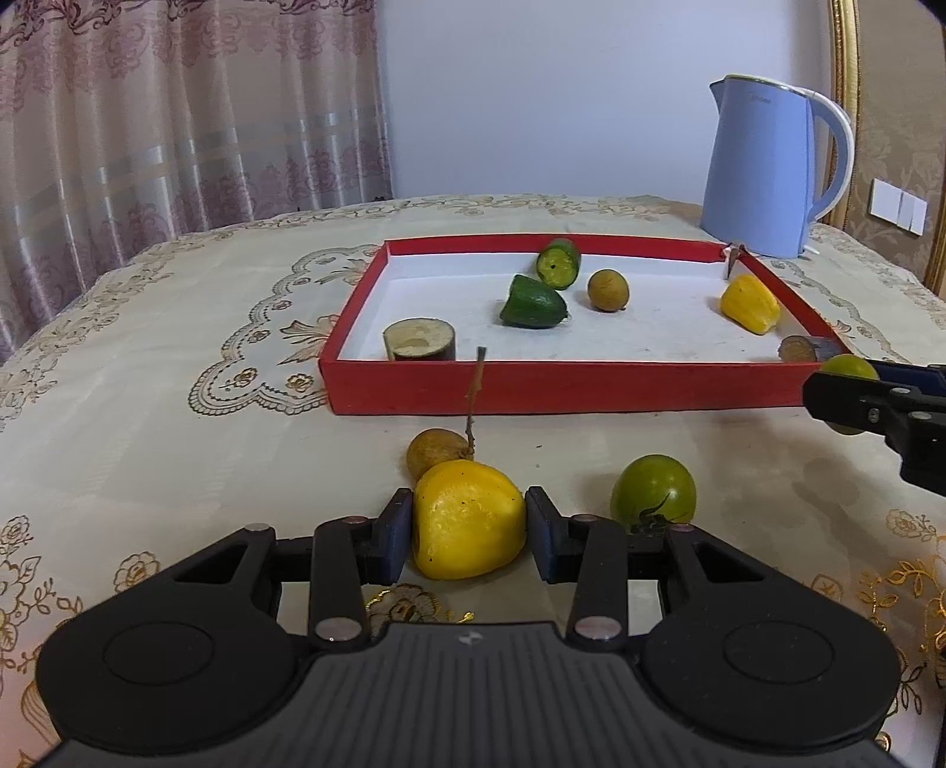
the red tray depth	21.0 cm.
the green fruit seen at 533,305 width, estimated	3.9 cm.
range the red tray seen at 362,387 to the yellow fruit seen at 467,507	9.9 cm.
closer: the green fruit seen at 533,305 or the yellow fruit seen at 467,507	The yellow fruit.
